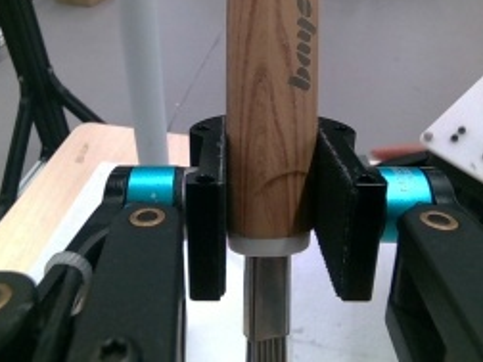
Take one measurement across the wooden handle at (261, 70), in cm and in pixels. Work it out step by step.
Actual size ≈ 1.9 cm
Opposite edges: (229, 70), (317, 70)
Size in the image = 317 - 229 = 88 px
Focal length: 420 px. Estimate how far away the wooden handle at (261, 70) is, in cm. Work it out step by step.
Depth = focal length * actual size / size in the image = 420 * 1.9 / 88 = 9.1 cm
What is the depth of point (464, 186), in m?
0.281
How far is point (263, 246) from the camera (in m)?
0.091
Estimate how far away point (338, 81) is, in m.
1.873
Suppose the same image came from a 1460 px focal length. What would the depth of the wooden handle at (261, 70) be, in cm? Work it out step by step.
Depth = focal length * actual size / size in the image = 1460 * 1.9 / 88 = 31.5 cm
